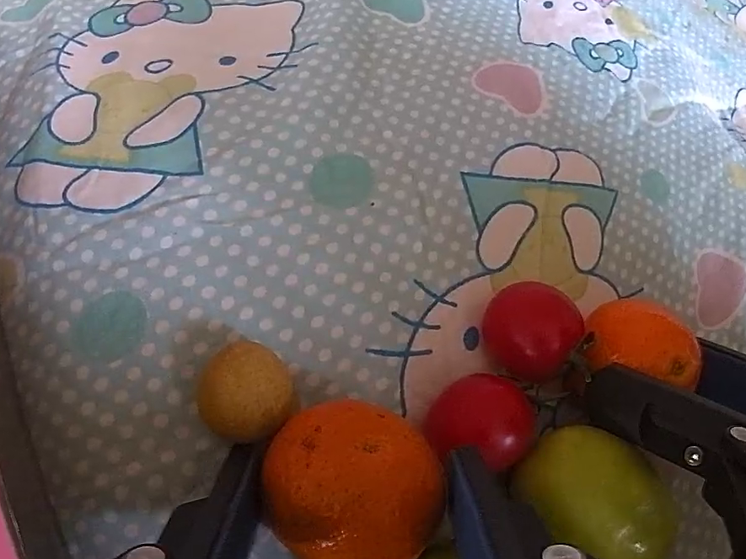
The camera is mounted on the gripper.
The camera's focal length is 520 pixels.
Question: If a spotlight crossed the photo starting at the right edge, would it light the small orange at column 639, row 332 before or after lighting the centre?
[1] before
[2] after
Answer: [1] before

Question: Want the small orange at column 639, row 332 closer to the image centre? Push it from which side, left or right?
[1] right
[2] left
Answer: [1] right

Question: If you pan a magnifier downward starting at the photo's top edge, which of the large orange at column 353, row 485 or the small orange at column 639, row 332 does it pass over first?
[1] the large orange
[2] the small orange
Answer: [2] the small orange

